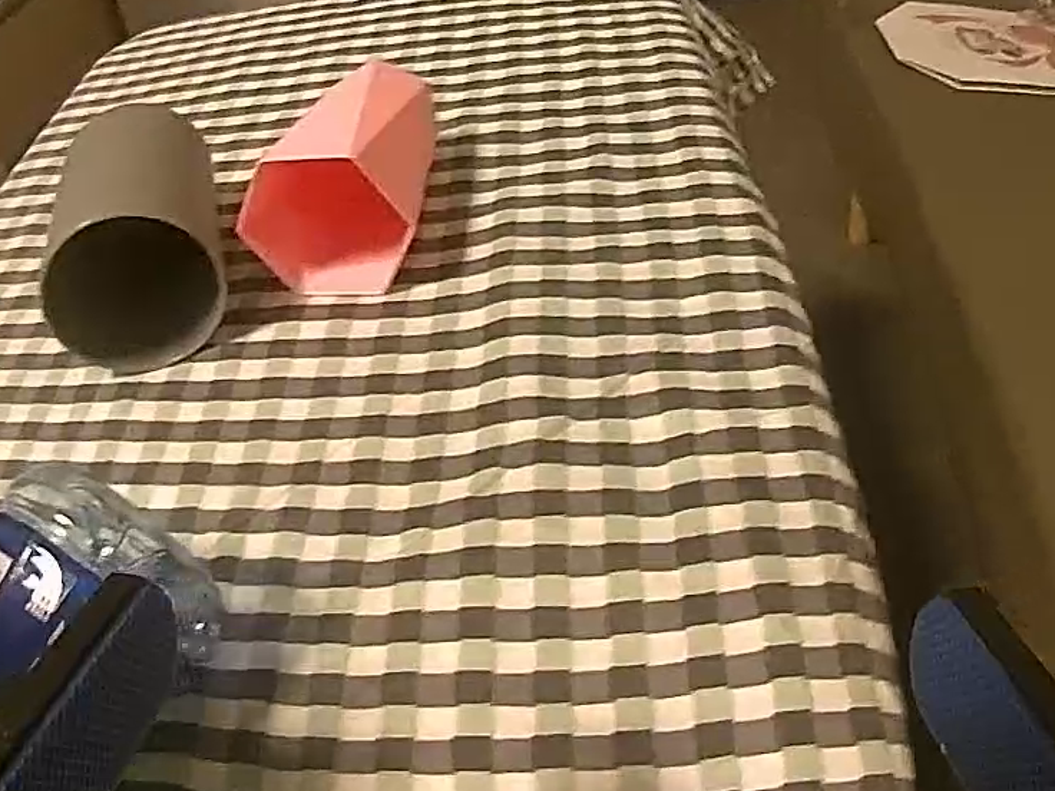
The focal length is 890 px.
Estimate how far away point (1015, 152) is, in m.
0.717
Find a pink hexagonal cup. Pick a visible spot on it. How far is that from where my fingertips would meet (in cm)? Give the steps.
Where the fingertips would meet: pixel (557, 574), depth: about 12.9 cm
Pink hexagonal cup: pixel (330, 212), depth: about 33.2 cm
Forward = object depth - fingertip depth = 33.2 - 12.9 = 20.3 cm
Right of the fingertips: about -8.6 cm
Down from the fingertips: about -8.2 cm
Distance = sqrt(forward^2 + right^2 + down^2) = sqrt(20.3^2 + (-8.6)^2 + (-8.2)^2) = 23.5 cm
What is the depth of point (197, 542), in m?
0.256
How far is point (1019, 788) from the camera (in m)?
0.073
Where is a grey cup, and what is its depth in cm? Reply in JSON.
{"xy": [131, 283], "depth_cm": 33.4}
